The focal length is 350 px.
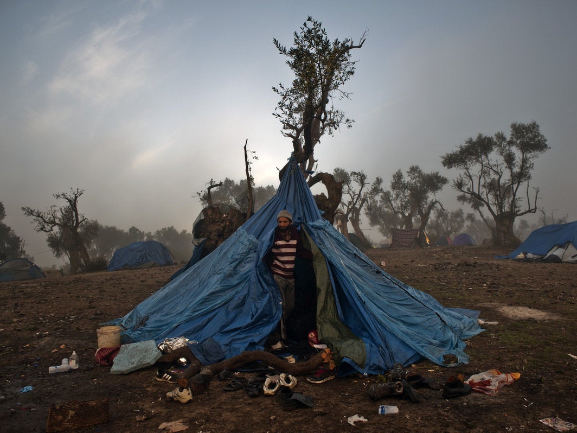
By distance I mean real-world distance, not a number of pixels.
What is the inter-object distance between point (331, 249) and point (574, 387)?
3227 millimetres

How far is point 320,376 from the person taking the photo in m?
4.05

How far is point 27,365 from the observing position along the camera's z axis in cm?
484

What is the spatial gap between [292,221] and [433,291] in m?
5.93

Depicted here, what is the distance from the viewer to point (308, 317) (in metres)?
5.94

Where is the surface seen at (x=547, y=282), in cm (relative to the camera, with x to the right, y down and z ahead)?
(757, 194, 1001)

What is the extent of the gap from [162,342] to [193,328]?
1.57 feet

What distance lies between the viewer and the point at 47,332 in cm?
642

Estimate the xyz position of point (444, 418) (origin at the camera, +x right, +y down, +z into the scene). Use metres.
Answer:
(1.37, 1.76, 3.02)

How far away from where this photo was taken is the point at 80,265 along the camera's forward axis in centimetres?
2214

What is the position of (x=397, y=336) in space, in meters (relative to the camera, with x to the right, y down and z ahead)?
(1.49, 1.64, 4.72)

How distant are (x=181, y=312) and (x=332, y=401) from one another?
124 inches

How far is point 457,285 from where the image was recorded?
10.4 m

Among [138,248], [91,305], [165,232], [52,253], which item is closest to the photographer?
[91,305]

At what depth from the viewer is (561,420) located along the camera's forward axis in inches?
112

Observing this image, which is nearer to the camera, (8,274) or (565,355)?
(565,355)

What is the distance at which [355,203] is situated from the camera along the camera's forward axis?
97.7ft

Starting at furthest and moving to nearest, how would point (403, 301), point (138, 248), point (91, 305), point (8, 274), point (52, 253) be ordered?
point (52, 253) > point (138, 248) > point (8, 274) > point (91, 305) > point (403, 301)

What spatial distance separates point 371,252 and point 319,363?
2081 centimetres

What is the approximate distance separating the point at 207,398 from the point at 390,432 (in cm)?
188

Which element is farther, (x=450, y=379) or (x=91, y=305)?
(x=91, y=305)

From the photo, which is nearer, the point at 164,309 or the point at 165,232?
the point at 164,309

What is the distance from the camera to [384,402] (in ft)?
11.1
